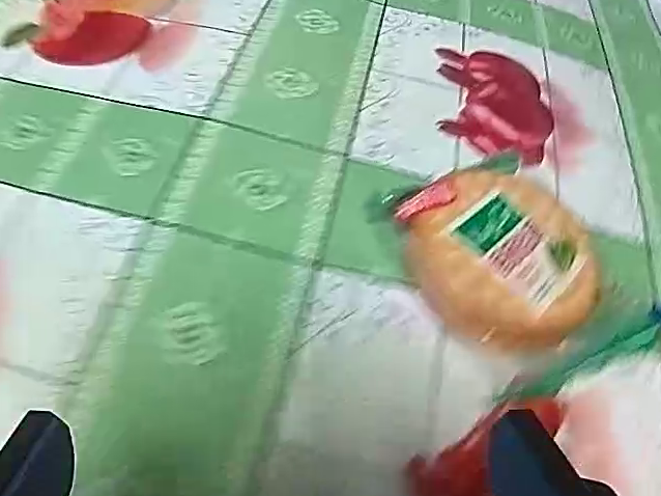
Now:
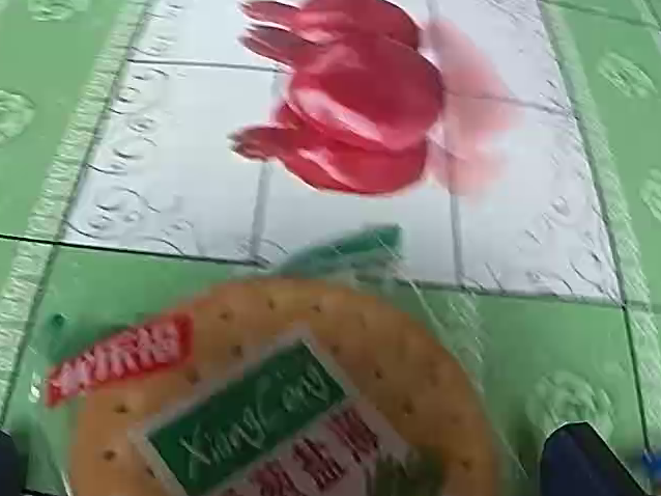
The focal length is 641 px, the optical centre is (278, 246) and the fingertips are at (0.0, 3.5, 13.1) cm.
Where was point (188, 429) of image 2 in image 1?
[469, 227]
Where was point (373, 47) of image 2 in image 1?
[513, 87]
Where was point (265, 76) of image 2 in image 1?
[453, 93]
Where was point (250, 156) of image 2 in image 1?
[449, 134]
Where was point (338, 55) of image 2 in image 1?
[493, 88]
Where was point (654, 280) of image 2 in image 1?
out of view
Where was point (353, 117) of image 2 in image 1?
[503, 124]
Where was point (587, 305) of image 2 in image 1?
[627, 244]
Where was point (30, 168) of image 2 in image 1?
[322, 115]
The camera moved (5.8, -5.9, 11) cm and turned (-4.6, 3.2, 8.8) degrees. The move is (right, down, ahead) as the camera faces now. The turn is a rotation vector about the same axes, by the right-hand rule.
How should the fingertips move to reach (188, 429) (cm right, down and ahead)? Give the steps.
In image 1: (469, 227)
Lens distortion: small
Corrected for the turn = (469, 227) rotated by (4.6, -3.2, -8.8) degrees = (423, 150)
Parallax in y = 150 − 429 = -279 px
Pixels from centre = 150 − 246 = -96 px
Depth = (focal length × move down − pixels from centre × move ahead) ÷ parallax = (641 × (-5.9) − (-96) × 11) ÷ (-279) = (-3781.9 − (-1056)) ÷ (-279) = -2725.9 ÷ (-279) = 9.8 cm
Right of the camera = (x − centre x) × depth ÷ focal length = (188 − 278) × 9.8 ÷ 641 = -1.4 cm
Down from the camera = (y − centre y) × depth ÷ focal length = (429 − 246) × 9.8 ÷ 641 = 2.8 cm
From the fingertips = (right, down, depth) − fingertips = (-1.4, 2.8, 9.8) − (0.0, 3.5, 13.1) = (-1.4, -0.7, -3.3) cm
Between the fingers? maybe
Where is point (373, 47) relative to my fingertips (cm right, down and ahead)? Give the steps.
In image 1: (513, 87)
Lens distortion: too large to triangulate
Depth ≈ 19.2 cm
Right of the camera ≈ 3.0 cm
Down from the camera ≈ -6.2 cm
From the fingertips = (right, down, depth) − fingertips = (3.0, -6.2, 19.2) − (0.0, 3.5, 13.1) = (3.0, -9.7, 6.1) cm
Between the fingers? no
